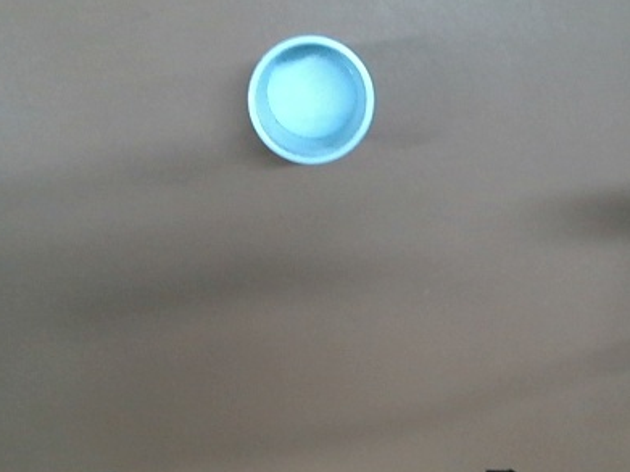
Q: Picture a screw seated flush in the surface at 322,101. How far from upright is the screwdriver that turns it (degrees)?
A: 8 deg
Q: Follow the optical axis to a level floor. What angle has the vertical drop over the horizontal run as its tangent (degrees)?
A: 75 deg
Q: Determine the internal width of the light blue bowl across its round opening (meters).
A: 0.081 m
